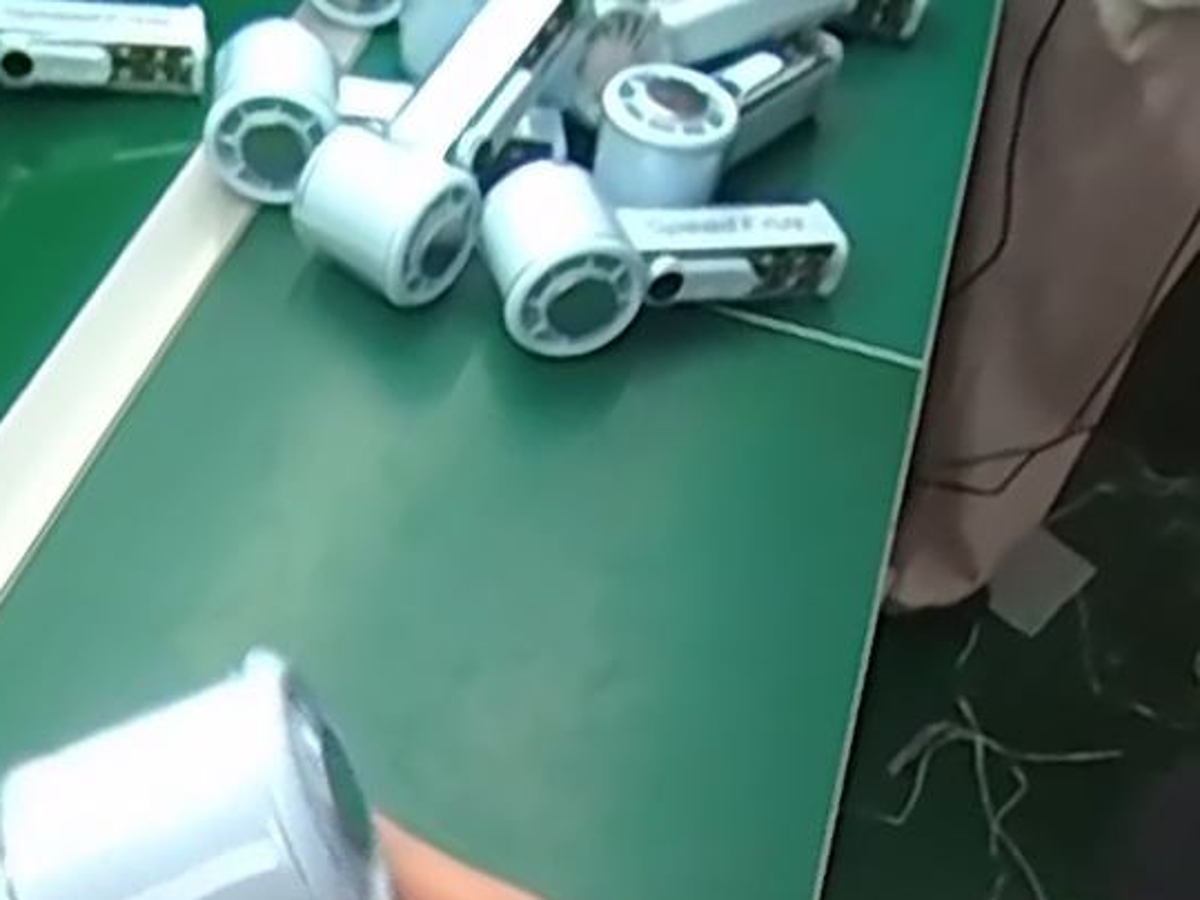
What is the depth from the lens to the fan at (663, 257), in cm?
62.4
